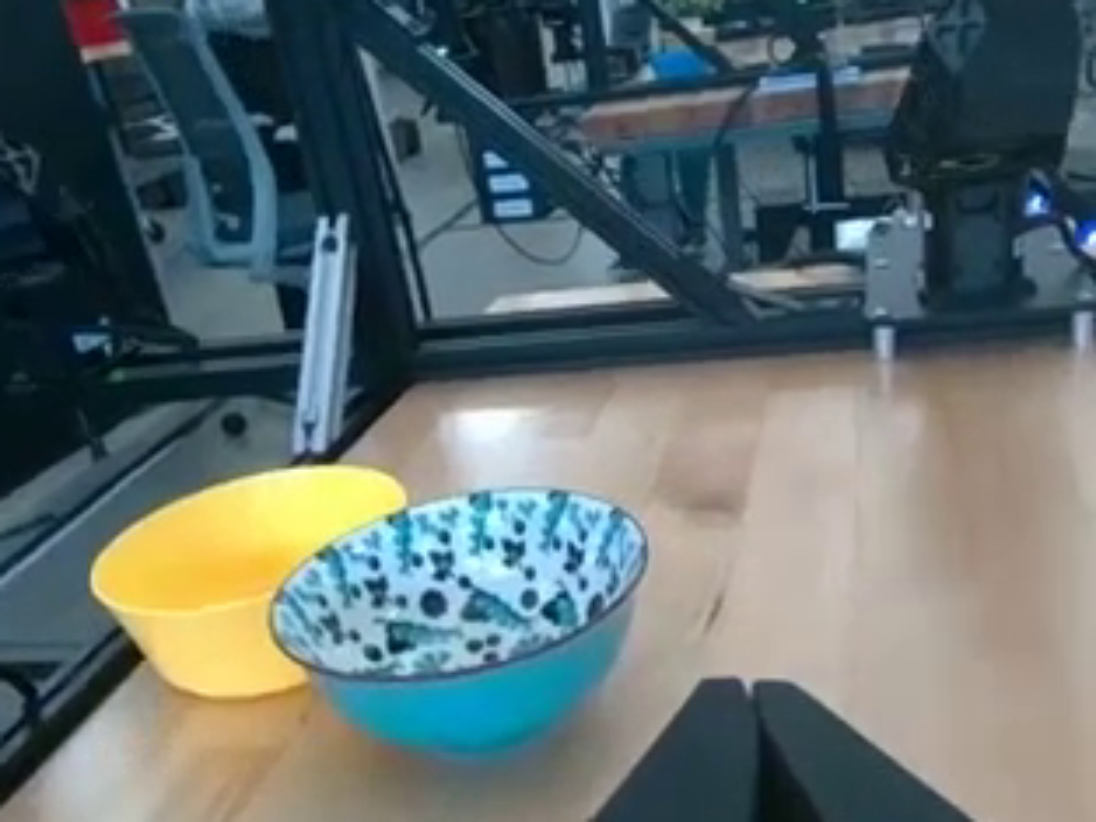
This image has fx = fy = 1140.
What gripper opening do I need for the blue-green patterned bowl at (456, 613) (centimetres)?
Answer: Around 11.9 centimetres, I'd say.
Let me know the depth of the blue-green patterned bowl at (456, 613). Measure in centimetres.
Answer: Its depth is about 42.2 centimetres.
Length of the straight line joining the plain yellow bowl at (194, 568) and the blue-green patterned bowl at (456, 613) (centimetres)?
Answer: Roughly 12.8 centimetres.
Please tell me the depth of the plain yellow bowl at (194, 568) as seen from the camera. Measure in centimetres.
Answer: Somewhere near 47.1 centimetres.
